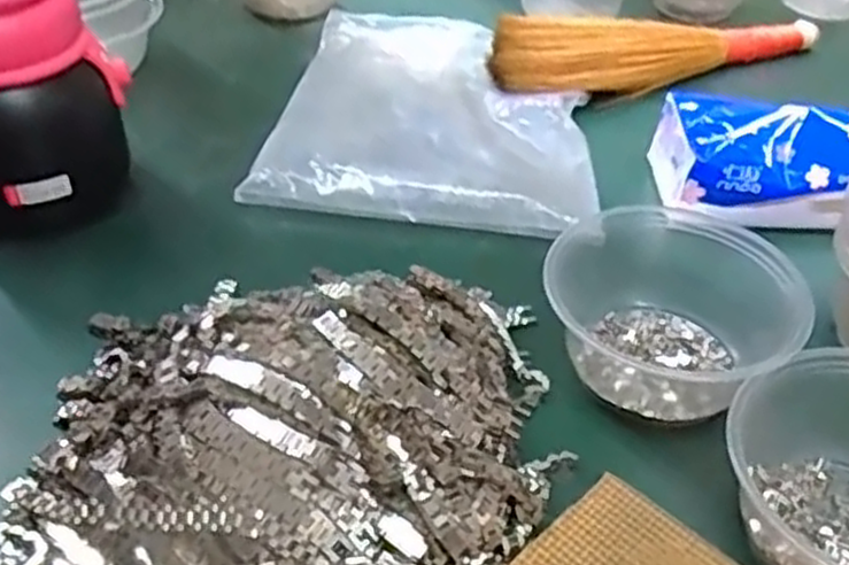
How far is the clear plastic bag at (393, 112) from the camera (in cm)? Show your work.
Opposite edges: (249, 167), (598, 206)
Actual size ≈ 26.3 cm
Size in pixels = √((598 − 249)² + (206 − 167)²) = 351 px
Focal length ≈ 870 px
Distance from the camera = focal length × actual size ÷ size in pixels = 870 × 26.3 ÷ 351 = 65.2 cm
